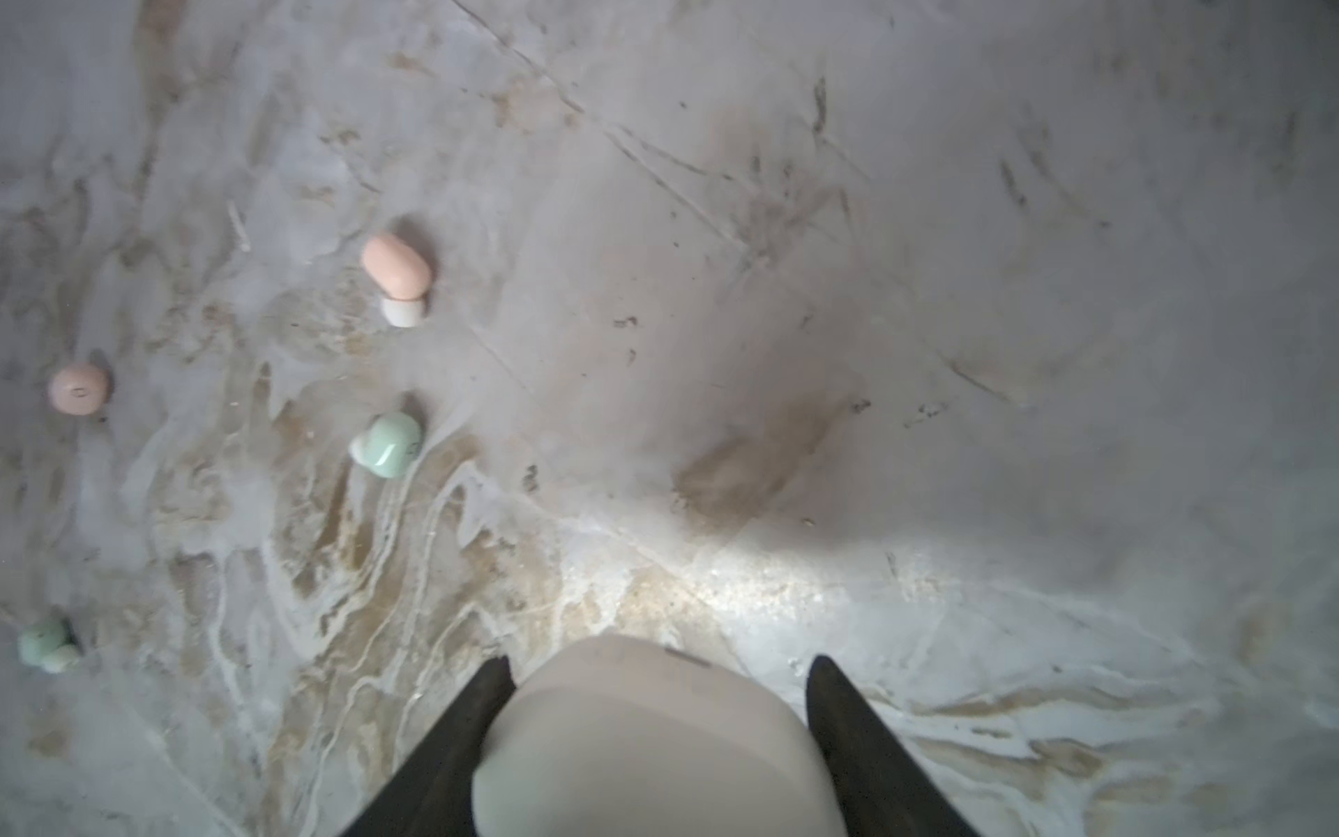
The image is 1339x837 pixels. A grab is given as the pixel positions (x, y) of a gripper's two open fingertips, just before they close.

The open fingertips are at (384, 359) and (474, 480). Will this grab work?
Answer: No

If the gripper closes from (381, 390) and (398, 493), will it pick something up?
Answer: Yes

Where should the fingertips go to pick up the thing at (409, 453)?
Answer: [[380, 382], [412, 503]]

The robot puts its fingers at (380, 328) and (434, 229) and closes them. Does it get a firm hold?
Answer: Yes

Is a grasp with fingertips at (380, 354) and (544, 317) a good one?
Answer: No

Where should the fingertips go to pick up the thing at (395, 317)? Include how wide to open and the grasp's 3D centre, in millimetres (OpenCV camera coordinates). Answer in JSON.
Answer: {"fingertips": [[369, 294], [461, 262]], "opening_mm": 39, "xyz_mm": [-81, -41, 153]}

